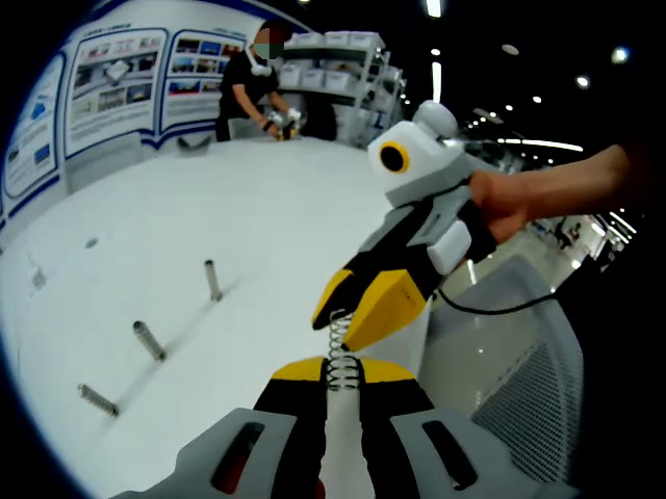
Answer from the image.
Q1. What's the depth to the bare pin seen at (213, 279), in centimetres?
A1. 22.8 centimetres

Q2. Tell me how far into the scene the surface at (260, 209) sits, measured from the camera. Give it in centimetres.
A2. 45.6 centimetres

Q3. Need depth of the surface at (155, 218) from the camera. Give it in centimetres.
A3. 34.8 centimetres

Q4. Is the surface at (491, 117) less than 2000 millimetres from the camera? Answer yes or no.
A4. no

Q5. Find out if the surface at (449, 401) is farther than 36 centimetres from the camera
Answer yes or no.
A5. no

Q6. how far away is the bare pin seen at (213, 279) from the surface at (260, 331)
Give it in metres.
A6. 0.081 metres

